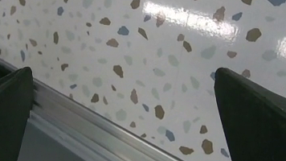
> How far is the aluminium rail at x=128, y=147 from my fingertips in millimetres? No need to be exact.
about 326 mm
